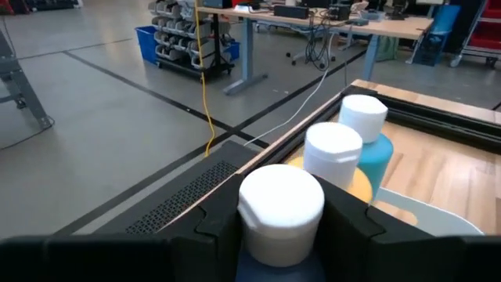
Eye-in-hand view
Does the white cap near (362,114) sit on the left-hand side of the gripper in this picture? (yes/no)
No
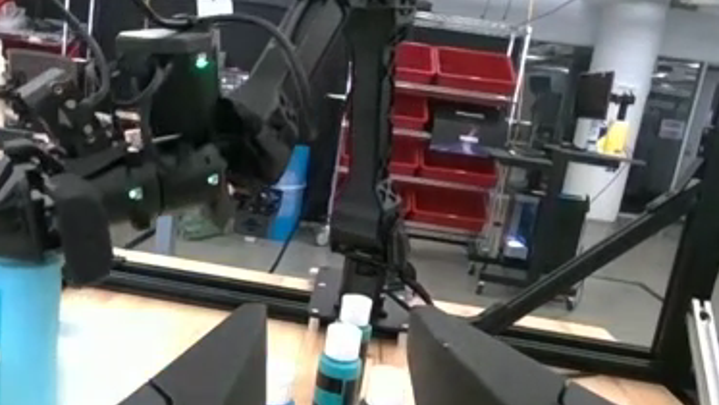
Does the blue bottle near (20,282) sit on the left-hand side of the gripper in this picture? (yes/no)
Yes
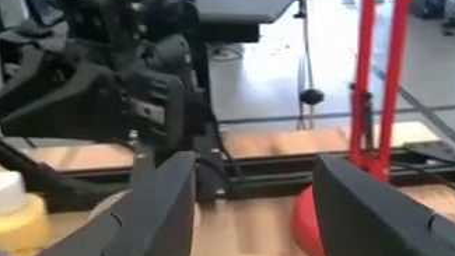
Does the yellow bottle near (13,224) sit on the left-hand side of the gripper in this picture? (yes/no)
Yes
